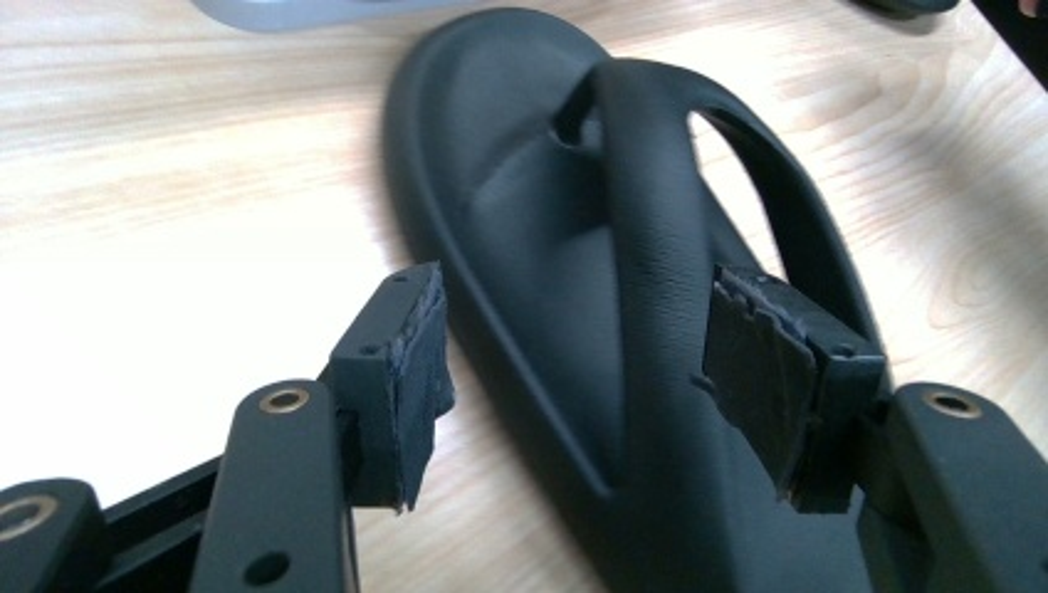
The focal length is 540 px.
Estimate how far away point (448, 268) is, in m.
0.151
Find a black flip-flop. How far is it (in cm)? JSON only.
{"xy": [557, 203], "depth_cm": 18.0}
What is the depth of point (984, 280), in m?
0.284
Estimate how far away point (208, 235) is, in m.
0.151
